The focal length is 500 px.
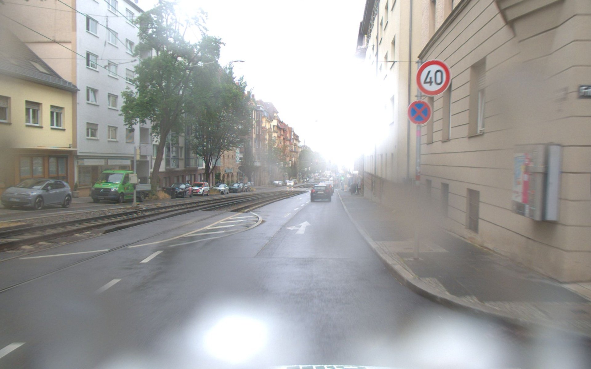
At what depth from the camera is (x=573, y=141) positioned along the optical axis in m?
6.65

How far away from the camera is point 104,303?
20.2 feet

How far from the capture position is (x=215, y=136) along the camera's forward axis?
207ft

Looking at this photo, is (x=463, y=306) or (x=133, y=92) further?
(x=133, y=92)

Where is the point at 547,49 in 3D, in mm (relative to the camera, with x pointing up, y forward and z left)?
(1887, 7447, -3707)

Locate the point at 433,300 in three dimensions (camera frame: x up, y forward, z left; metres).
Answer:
(-1.41, 6.19, -1.66)

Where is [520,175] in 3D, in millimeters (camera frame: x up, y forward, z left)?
(109, 8654, -3835)

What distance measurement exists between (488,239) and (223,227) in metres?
8.59

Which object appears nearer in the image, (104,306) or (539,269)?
(104,306)

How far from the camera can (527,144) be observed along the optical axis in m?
7.35

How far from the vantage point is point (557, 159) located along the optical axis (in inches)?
271

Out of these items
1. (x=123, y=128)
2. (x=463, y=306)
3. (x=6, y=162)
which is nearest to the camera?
(x=463, y=306)

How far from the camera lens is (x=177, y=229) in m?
14.6

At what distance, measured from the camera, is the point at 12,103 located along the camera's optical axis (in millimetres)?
30511

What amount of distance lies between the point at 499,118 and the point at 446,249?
2648 millimetres

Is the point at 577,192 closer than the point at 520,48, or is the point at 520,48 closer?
the point at 577,192

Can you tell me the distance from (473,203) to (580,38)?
569 cm

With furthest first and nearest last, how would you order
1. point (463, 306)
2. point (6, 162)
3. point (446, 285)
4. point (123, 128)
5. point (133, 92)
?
point (123, 128)
point (133, 92)
point (6, 162)
point (446, 285)
point (463, 306)

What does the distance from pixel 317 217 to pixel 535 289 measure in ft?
47.4

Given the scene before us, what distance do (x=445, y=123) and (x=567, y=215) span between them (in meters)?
8.21

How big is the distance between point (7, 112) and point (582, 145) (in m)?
32.4

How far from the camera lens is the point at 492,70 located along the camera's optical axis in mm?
10246

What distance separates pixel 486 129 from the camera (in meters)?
10.6
